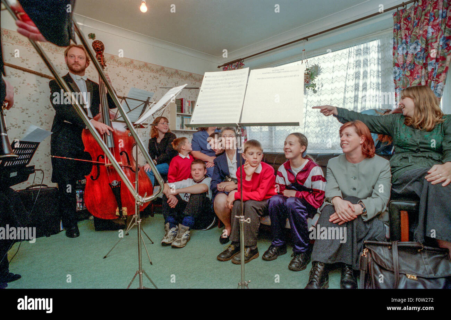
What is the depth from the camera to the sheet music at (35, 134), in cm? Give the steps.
Edges: (25, 133), (52, 133)
Real size across the line of sight ~ 17.1 cm
Size in pixels = 52 - 25 = 27 px
Focal length ~ 240 px
Distance from the camera = focal length * real size / size in pixels = 240 * 17.1 / 27 = 152.0 cm
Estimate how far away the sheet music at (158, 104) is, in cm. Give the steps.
Edges: (137, 124), (182, 85)
Real size across the line of sight ~ 28.9 cm
Size in pixels = sqrt((182 - 137)**2 + (124 - 85)**2) = 60 px
Distance from the camera = focal length * real size / size in pixels = 240 * 28.9 / 60 = 115.6 cm
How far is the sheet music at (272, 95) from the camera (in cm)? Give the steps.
Edges: (245, 95), (303, 95)
Real size across the line of sight ~ 25.4 cm
Size in pixels = 303 - 245 = 58 px
Distance from the camera = focal length * real size / size in pixels = 240 * 25.4 / 58 = 105.1 cm
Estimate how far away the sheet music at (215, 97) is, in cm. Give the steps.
Edges: (248, 67), (191, 126)
Real size across the line of sight ~ 38.3 cm
Size in pixels = sqrt((248 - 191)**2 + (126 - 67)**2) = 82 px
Distance from the camera = focal length * real size / size in pixels = 240 * 38.3 / 82 = 112.1 cm
